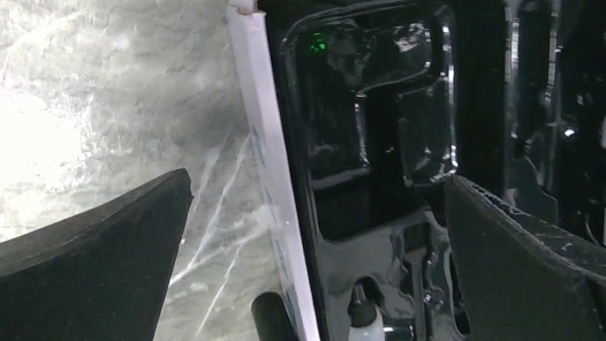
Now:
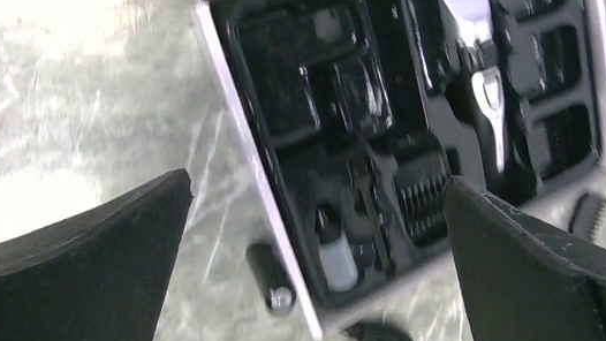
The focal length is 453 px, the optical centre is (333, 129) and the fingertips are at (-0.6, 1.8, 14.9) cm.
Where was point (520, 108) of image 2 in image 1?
out of view
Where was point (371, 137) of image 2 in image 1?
[428, 189]
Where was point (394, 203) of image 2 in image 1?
[448, 280]
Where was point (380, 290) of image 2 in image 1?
out of view
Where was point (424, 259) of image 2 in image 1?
out of view
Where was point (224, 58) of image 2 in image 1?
[271, 75]
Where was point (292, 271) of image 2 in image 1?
out of view
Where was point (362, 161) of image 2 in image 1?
[419, 230]
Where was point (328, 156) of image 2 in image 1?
[376, 213]
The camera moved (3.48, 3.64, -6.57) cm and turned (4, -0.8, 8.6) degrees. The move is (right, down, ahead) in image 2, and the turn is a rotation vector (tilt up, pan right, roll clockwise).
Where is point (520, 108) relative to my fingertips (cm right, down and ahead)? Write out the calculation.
Match in image 1: out of view, so can't triangulate
Estimated depth: about 32.1 cm
Right of the camera = (x - centre x) * depth / focal length = (520 - 333) * 32.1 / 453 = 13.3 cm
Down from the camera = (y - centre y) * depth / focal length = (108 - 129) * 32.1 / 453 = -1.5 cm
From the fingertips = (right, down, depth) - fingertips = (13.3, -1.5, 32.1) - (-0.6, 1.8, 14.9) = (13.9, -3.3, 17.2) cm
Between the fingers? no
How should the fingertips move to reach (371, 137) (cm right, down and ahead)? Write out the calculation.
Match in image 1: (428, 189)
Lens distortion: small
Corrected for the turn = (428, 189) rotated by (-4, 0.8, -8.6) degrees = (446, 206)
Disparity in x = 446 - 371 = 75 px
Pixels from centre = 446 - 333 = 113 px
Depth = (focal length * move right - pixels from centre * move ahead) / disparity = (453 * 3.48 - 113 * (-6.57)) / 75 = (1576.44 - (-742.41)) / 75 = 2318.85 / 75 = 30.9 cm
Right of the camera = (x - centre x) * depth / focal length = (371 - 333) * 30.9 / 453 = 2.6 cm
Down from the camera = (y - centre y) * depth / focal length = (137 - 129) * 30.9 / 453 = 0.5 cm
From the fingertips = (right, down, depth) - fingertips = (2.6, 0.5, 30.9) - (-0.6, 1.8, 14.9) = (3.2, -1.3, 16.0) cm
Between the fingers? no
